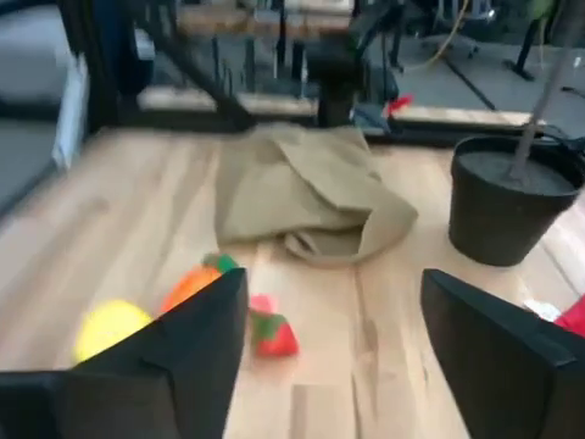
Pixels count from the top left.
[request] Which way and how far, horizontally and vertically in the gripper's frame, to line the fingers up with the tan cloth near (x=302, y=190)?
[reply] Left by 1.7 centimetres, then down by 6.8 centimetres.
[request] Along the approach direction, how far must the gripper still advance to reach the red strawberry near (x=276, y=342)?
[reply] About 14.2 centimetres.
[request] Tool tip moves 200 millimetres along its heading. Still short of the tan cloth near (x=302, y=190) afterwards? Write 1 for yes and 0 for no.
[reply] 1
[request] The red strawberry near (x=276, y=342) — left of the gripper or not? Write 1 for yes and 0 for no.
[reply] 1
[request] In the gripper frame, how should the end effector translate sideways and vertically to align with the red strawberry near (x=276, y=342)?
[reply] Left by 3.4 centimetres, then down by 12.9 centimetres.
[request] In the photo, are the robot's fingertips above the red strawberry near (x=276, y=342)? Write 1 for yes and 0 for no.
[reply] 1.
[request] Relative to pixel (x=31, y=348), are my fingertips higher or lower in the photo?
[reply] Higher.
